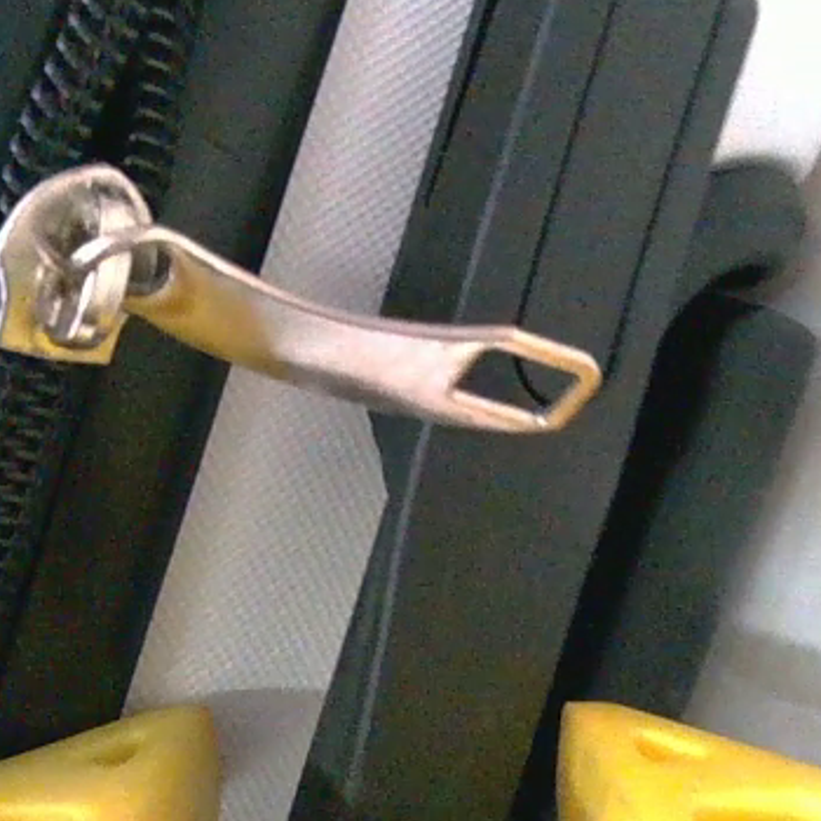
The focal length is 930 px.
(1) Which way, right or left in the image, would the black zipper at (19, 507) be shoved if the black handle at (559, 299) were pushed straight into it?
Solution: Left
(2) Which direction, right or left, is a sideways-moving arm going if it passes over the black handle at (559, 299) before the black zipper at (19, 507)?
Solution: Left
